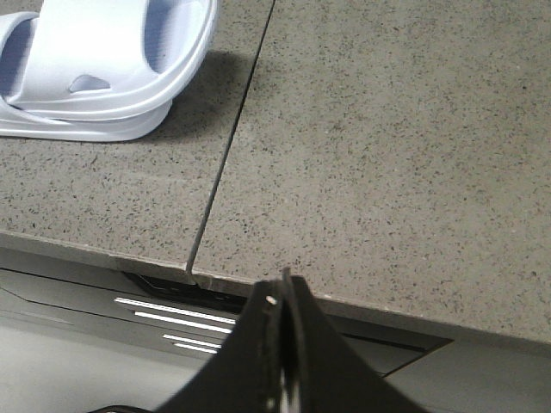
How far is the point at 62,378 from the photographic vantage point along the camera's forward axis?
1032 millimetres

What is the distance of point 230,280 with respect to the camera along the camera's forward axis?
0.969 ft

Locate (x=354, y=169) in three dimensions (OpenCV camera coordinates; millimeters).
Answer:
(64, -21, 333)

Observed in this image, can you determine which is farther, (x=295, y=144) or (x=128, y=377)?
(x=128, y=377)

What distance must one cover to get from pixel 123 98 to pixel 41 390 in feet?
3.293

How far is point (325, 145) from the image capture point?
345 mm

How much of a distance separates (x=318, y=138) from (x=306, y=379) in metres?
0.292

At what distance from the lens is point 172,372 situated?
1.029m

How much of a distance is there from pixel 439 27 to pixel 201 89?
9.27 inches

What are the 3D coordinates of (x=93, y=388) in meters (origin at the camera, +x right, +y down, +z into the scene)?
(-0.427, 0.458, 1.019)

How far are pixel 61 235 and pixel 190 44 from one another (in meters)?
0.166

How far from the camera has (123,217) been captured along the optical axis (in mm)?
318

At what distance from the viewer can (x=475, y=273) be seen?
29.1 cm

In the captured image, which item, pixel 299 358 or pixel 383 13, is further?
pixel 383 13

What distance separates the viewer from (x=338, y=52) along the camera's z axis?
39.6 centimetres

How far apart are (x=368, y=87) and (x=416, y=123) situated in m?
0.054

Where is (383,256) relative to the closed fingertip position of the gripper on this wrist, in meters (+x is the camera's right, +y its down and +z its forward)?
(0.075, 0.010, 0.182)

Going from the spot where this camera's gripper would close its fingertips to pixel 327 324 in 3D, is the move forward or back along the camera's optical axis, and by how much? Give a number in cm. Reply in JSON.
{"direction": "back", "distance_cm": 2.9}

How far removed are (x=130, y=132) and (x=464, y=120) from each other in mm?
273

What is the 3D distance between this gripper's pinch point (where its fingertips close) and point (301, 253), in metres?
0.185

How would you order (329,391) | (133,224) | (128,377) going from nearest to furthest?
(329,391), (133,224), (128,377)

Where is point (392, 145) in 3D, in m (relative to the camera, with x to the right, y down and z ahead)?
(0.097, -0.041, 0.344)

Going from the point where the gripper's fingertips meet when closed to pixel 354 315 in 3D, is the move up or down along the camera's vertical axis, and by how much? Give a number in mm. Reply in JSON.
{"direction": "down", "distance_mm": 52}

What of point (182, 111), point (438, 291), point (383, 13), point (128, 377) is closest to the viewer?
point (438, 291)

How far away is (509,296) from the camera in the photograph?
0.283 meters

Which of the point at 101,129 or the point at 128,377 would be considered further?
the point at 128,377

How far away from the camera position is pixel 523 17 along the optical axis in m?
0.414
